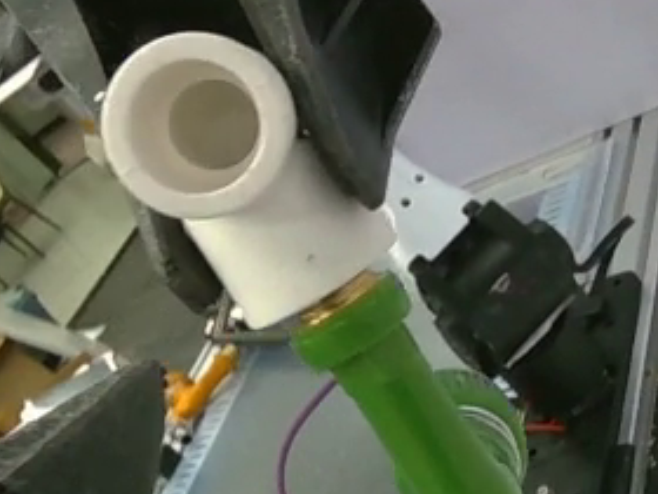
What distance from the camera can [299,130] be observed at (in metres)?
0.19

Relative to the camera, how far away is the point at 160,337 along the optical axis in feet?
12.17

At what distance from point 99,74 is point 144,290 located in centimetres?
415.2

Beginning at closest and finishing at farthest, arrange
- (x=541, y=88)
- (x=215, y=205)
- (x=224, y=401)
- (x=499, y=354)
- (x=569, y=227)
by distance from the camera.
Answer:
(x=215, y=205)
(x=499, y=354)
(x=569, y=227)
(x=541, y=88)
(x=224, y=401)

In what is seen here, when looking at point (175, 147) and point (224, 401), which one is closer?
point (175, 147)

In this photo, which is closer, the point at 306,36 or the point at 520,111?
the point at 306,36

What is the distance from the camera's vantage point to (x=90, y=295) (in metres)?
4.93

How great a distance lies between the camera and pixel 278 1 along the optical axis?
19.3cm

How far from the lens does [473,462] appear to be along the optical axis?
0.20m

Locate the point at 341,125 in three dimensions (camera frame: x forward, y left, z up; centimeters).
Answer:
(18.6, -0.3, 2.4)

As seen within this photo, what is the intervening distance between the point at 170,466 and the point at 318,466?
22.3 cm

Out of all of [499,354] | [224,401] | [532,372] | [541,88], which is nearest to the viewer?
[499,354]

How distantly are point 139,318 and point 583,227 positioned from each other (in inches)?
137.46

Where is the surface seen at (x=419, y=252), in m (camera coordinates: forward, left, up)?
(0.531, -0.053, -0.004)

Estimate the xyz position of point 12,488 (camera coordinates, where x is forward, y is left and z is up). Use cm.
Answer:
(9.8, 3.2, -2.5)

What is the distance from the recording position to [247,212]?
7.19 inches

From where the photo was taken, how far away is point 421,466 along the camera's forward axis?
0.19 metres

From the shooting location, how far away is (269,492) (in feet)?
2.53

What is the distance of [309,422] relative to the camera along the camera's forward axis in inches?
31.83

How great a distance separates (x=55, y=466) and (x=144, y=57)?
0.09 m

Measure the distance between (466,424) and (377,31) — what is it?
99 mm

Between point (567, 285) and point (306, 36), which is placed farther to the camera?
point (567, 285)

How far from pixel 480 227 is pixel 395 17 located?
11.97 inches
